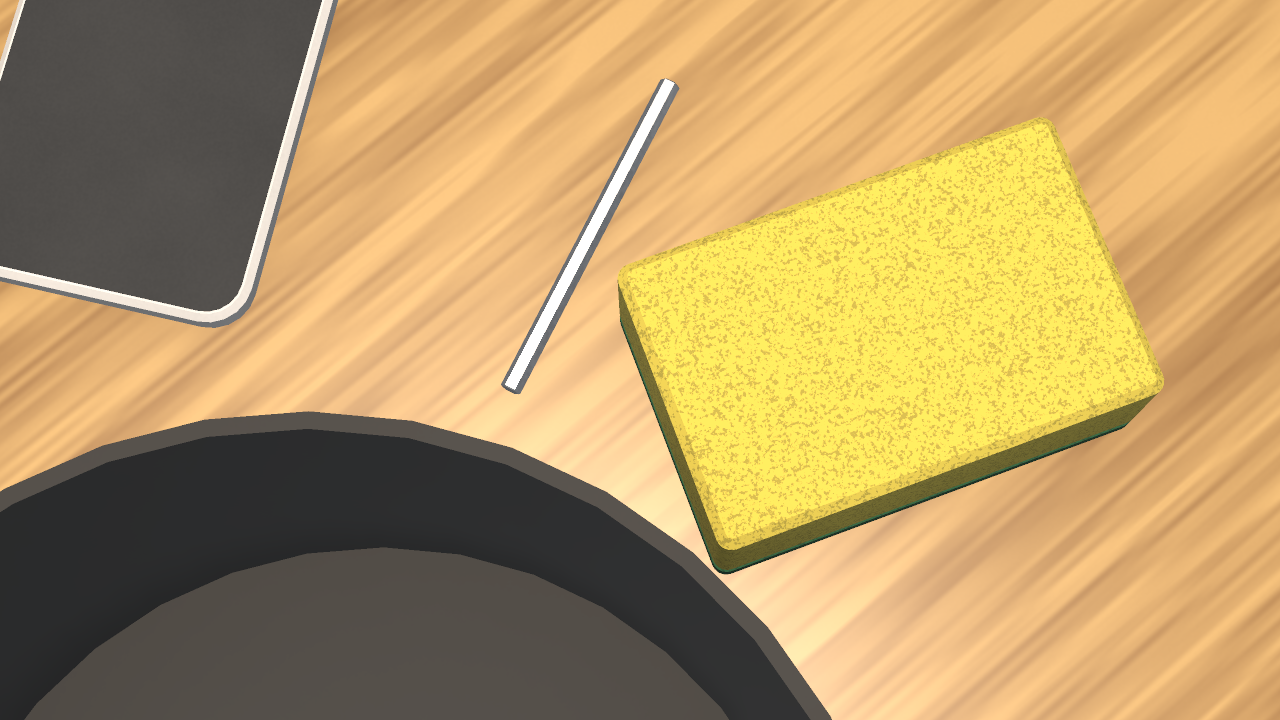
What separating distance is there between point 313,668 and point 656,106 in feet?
0.474

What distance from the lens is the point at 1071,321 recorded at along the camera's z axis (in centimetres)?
46.7

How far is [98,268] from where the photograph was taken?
0.502 m

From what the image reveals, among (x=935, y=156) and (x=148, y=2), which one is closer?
(x=935, y=156)

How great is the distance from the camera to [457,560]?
491 mm

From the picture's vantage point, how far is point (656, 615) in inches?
17.61

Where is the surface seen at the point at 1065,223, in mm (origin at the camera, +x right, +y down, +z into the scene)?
(87, -28, 472)

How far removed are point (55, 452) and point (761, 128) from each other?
17.1 centimetres

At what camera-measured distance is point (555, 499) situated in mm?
392

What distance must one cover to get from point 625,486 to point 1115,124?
137 millimetres

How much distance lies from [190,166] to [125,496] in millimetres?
122

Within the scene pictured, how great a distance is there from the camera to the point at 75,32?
0.515 metres

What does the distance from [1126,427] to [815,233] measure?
86mm

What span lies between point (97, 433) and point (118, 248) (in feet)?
0.133

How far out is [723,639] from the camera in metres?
0.404

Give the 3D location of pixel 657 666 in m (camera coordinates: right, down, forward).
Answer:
(0.004, 0.065, 0.486)

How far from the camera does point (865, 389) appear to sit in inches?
18.29

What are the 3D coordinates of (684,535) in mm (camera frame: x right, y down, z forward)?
(10, 38, 496)

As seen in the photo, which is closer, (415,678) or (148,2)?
(415,678)

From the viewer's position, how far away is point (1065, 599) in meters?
0.492
